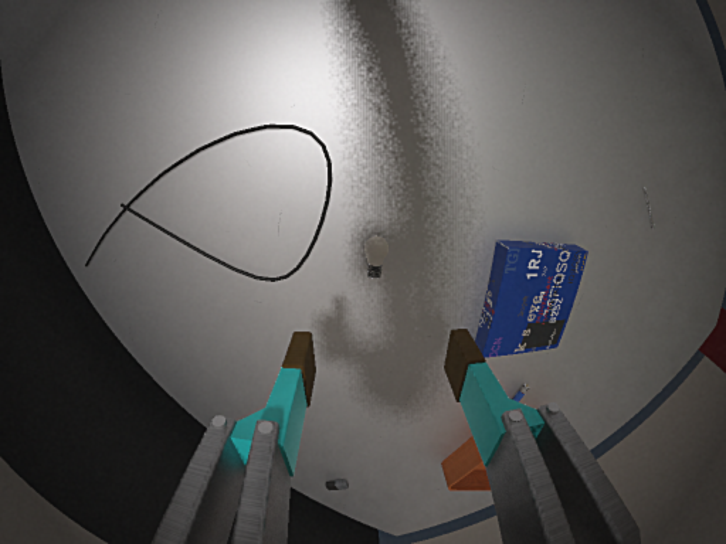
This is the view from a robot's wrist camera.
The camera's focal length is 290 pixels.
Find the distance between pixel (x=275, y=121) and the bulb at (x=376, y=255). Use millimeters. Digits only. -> 133
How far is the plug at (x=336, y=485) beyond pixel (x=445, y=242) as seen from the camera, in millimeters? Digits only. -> 130
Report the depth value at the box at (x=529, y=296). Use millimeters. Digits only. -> 243
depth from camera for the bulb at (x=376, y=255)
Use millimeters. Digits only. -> 224
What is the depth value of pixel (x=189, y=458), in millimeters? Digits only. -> 320
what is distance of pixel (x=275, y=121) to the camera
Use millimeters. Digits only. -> 196
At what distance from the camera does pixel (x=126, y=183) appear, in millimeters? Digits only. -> 200
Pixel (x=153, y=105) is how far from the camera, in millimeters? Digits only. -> 177
